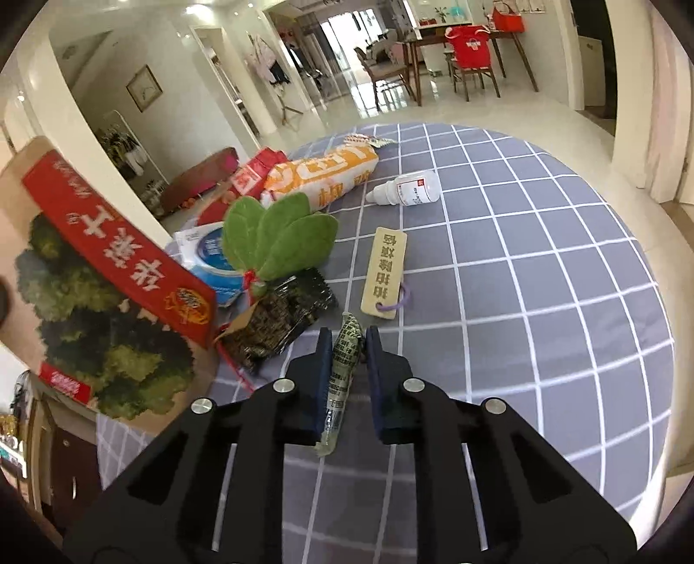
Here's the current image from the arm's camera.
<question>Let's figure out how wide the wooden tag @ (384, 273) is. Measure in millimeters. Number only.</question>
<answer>20</answer>
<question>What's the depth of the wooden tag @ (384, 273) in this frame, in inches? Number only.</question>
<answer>5.9</answer>
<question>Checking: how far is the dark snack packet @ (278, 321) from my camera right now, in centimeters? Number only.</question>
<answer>15.3</answer>
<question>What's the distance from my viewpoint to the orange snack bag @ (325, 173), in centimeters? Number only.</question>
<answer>20.6</answer>
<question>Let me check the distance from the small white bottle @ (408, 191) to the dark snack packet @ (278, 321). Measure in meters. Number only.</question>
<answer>0.125</answer>
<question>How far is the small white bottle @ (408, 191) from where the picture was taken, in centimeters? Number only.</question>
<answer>18.4</answer>
